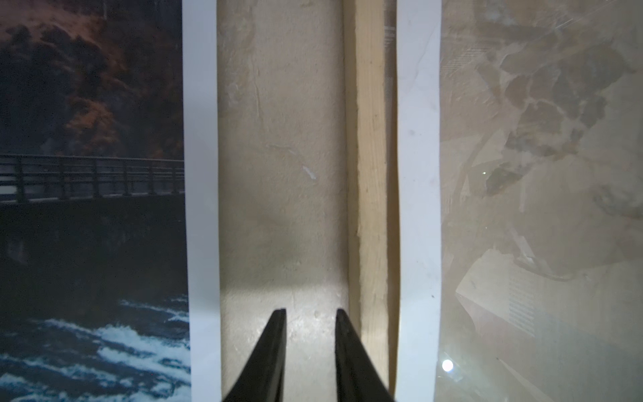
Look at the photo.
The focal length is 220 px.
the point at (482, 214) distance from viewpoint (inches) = 5.3
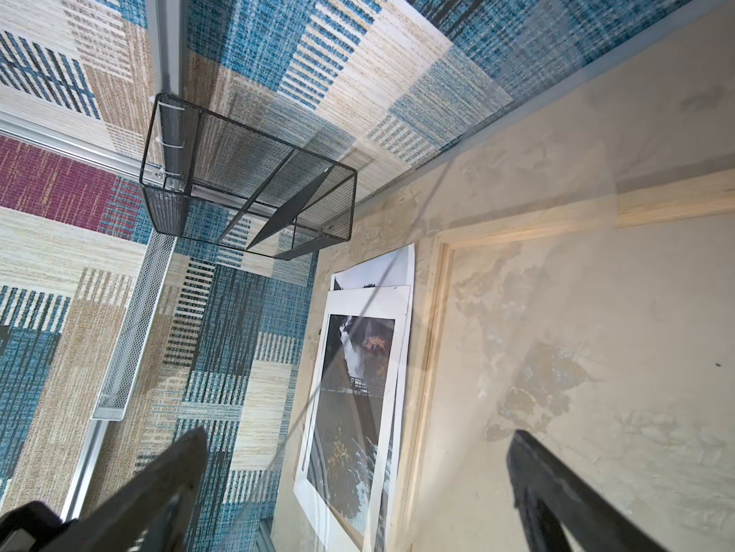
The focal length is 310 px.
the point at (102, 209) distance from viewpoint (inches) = 26.6
